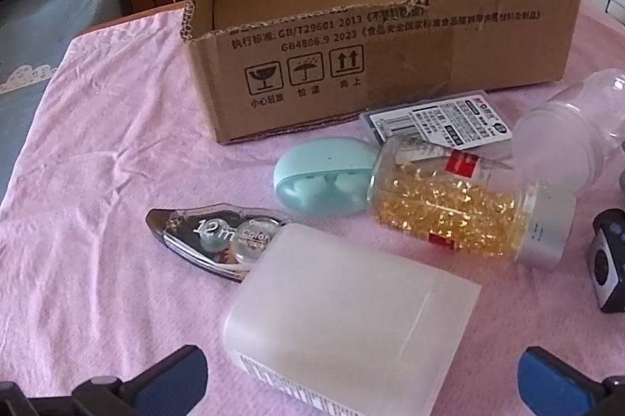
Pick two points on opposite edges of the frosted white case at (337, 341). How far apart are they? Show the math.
Physical size ≈ 6.4 cm
Edge pixels: (311, 406), (376, 249)
Apparent size = √((376 − 311)² + (406 − 249)²) = 170 px
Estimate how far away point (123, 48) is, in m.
0.375
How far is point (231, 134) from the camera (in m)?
0.277
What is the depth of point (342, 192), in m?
0.237
